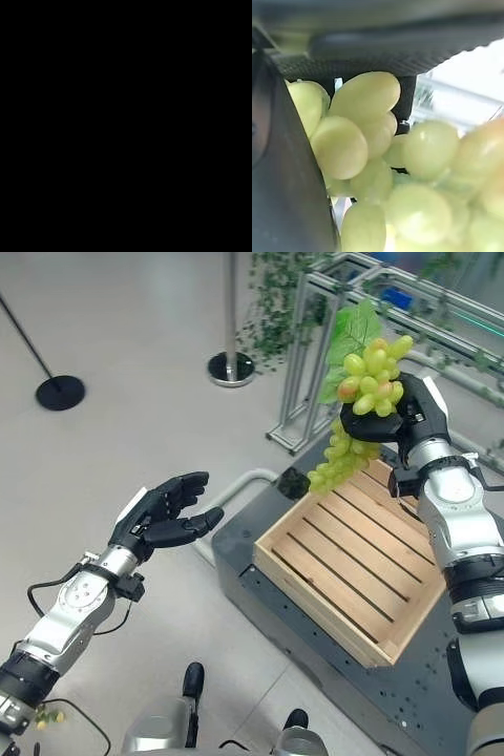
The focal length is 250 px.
Question: Give me the depth of the surface at (354, 207). Reply in plain English.
Answer: The z-distance from the camera to the surface at (354, 207) is 10.8 centimetres.

Question: Quick one: depth of the surface at (440, 213)? Reply in plain English.
Answer: The distance between the lens and the surface at (440, 213) is 9.4 centimetres.

Question: depth of the surface at (490, 148)
Reply in plain English.
Answer: In this image, the depth of the surface at (490, 148) is roughly 10.1 centimetres.

